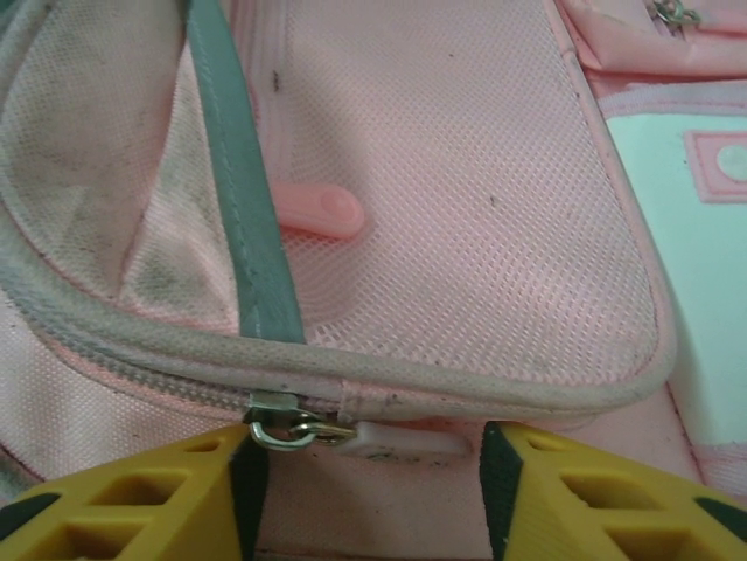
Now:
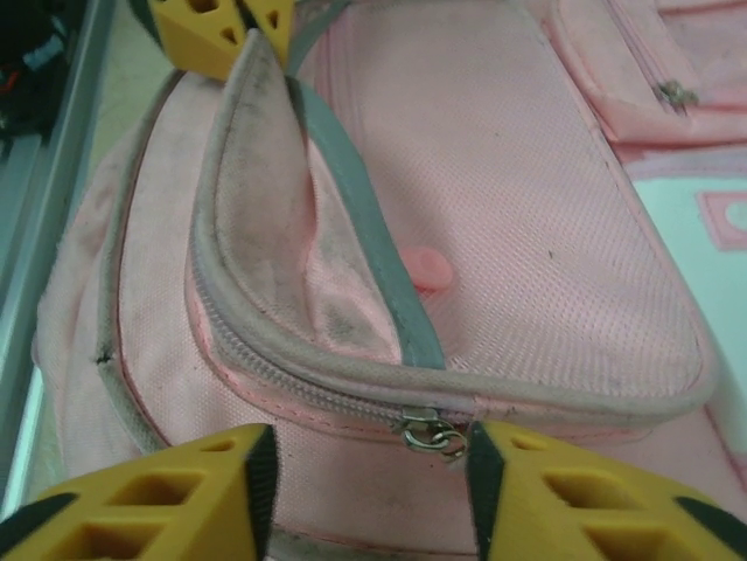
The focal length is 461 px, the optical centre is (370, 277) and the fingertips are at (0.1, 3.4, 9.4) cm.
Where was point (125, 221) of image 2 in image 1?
out of view
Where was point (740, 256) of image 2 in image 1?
[728, 210]
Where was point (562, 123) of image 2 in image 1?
[530, 44]
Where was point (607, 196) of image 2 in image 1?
[572, 134]
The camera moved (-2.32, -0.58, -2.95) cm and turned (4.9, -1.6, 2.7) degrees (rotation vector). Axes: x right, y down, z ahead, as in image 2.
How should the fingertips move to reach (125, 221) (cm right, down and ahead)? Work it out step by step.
Match in image 1: out of view, so can't triangulate
Depth ≈ 14.8 cm
Right of the camera = (x - centre x) · depth / focal length = (125 - 370) · 14.8 / 461 = -7.9 cm
Down from the camera = (y - centre y) · depth / focal length = (221 - 277) · 14.8 / 461 = -1.8 cm
From the fingertips = (right, down, depth) - fingertips = (-7.9, -1.8, 14.8) - (0.1, 3.4, 9.4) = (-8.0, -5.2, 5.4) cm
Would closing now pinch that exact spot? no
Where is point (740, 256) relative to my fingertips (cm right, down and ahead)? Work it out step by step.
Match in image 1: (728, 210)
Lens distortion: small
With the camera's turn undone = (728, 210) rotated by (-4.9, 1.6, -2.7) degrees = (743, 232)
Shift in y = 232 - 256 = -24 px
Pixels from centre = 232 - 277 = -45 px
Depth = (focal length · move down - pixels from centre · move ahead) / shift = (461 · (-0.58) - (-45) · (-2.95)) / (-24) = (-267.38 - 132.75) / (-24) = -400.13 / (-24) = 16.7 cm
Right of the camera ≈ 13.6 cm
Down from the camera ≈ -0.8 cm
From the fingertips = (right, down, depth) - fingertips = (13.6, -0.8, 16.7) - (0.1, 3.4, 9.4) = (13.5, -4.2, 7.3) cm
Would closing now pinch that exact spot? no
